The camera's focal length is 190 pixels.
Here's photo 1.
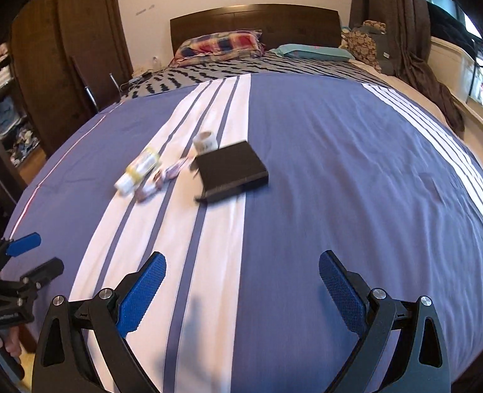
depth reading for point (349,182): 212 mm.
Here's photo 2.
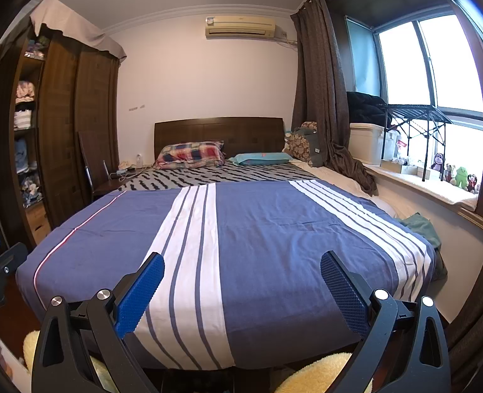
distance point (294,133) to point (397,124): 1106 mm.
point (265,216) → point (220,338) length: 468 mm.
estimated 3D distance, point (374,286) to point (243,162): 1577 mm.
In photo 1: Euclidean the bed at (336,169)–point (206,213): 172 mm.
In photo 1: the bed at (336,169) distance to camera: 231 mm.
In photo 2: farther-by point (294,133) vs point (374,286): 1632 mm.
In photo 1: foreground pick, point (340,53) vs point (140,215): Point (140,215).
